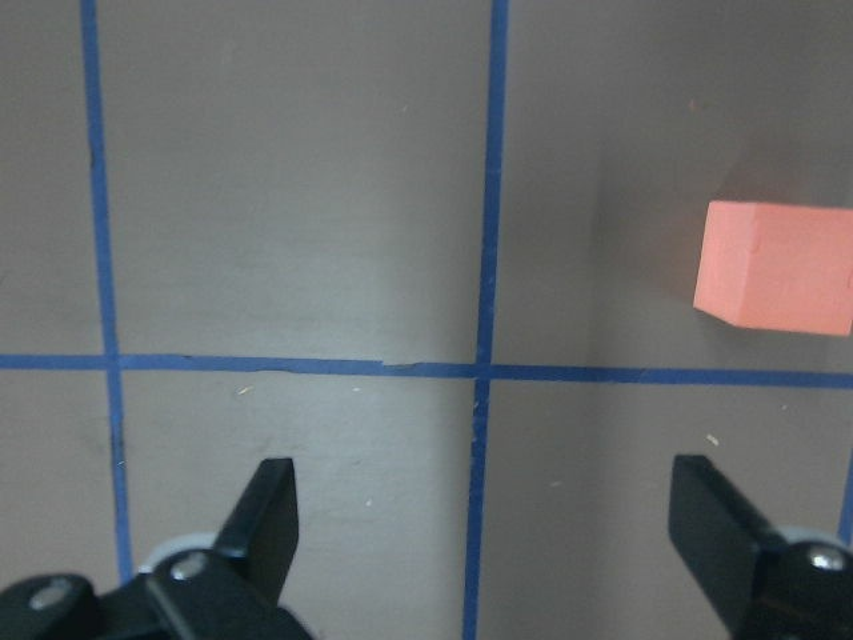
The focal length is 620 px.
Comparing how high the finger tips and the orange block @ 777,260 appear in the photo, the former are lower.
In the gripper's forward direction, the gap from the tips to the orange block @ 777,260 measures 17 cm.
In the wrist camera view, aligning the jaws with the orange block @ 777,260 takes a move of 16 cm to the right and 3 cm up.
